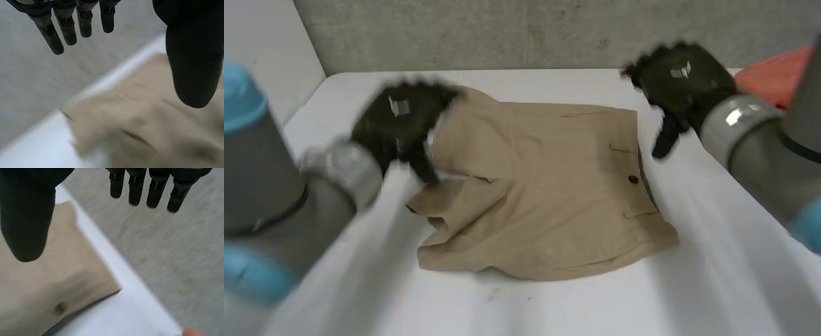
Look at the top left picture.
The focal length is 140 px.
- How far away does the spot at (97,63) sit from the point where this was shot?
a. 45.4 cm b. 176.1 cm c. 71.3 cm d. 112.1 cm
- c. 71.3 cm
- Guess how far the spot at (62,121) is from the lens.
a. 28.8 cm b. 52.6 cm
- b. 52.6 cm
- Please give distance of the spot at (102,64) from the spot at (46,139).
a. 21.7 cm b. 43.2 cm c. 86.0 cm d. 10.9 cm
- b. 43.2 cm
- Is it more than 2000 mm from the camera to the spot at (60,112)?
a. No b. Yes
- a. No
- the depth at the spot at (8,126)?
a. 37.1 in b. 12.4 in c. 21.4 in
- c. 21.4 in
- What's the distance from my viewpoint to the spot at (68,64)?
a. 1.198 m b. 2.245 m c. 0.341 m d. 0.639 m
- d. 0.639 m
